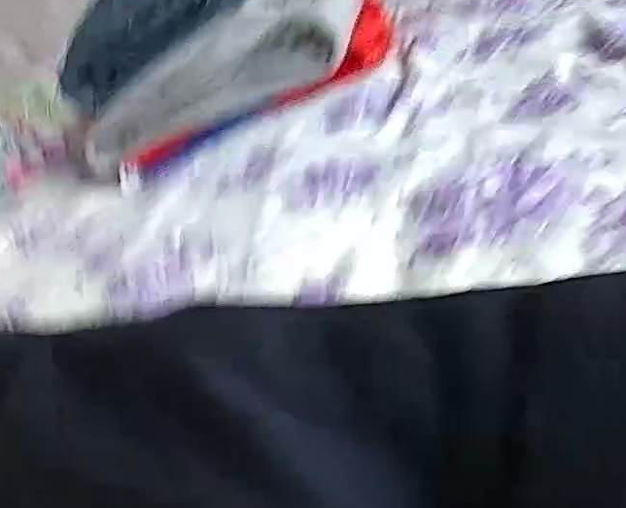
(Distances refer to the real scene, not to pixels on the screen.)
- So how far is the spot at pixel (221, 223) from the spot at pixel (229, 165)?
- about 6.6 cm
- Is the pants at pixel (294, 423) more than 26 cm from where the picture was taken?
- no
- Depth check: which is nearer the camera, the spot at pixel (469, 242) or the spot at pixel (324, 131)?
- the spot at pixel (469, 242)
